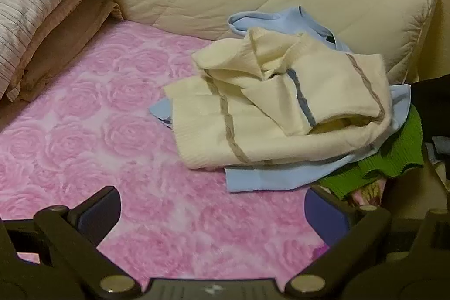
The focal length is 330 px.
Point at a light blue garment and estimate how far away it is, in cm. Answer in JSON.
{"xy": [290, 22], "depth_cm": 71.6}
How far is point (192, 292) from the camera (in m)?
0.06
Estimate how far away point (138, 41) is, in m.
0.89
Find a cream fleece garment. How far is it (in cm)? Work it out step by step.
Pixel: (276, 98)
Endpoints: (273, 31), (283, 162)
Apparent size = sqrt((283 - 273)**2 + (162 - 31)**2) = 131 px
True size ~ 24.9 cm
Distance from the camera = focal length * true size / apparent size = 330 * 24.9 / 131 = 62.7 cm
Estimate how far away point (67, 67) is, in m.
0.84
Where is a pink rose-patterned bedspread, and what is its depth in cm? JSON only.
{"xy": [89, 134], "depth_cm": 68.5}
